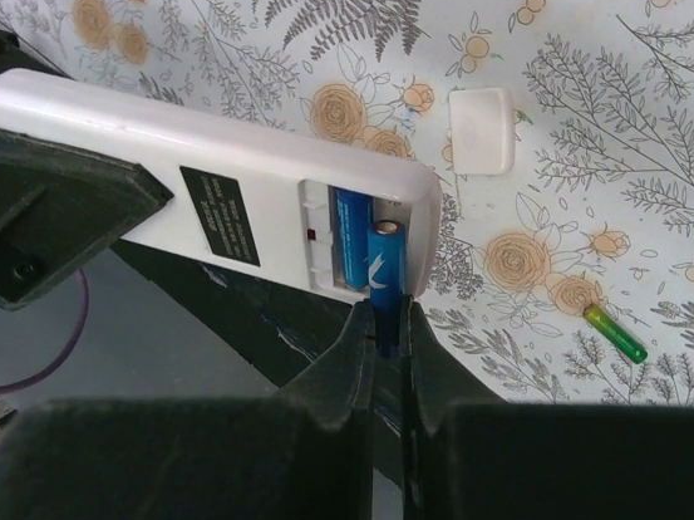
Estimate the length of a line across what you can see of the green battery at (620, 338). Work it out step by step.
Real size: about 4.3 cm
Opposite edges: (588, 309), (644, 359)
Size in the image = sqrt((644 - 588)^2 + (359 - 309)^2) = 75 px
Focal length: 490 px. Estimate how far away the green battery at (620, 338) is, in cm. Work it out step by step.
Depth = focal length * real size / size in the image = 490 * 4.3 / 75 = 28.1 cm
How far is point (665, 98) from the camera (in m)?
0.245
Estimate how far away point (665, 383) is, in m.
0.298
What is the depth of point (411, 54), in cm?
28.6
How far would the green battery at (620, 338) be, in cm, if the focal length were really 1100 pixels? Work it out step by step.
Depth = focal length * real size / size in the image = 1100 * 4.3 / 75 = 63.1 cm
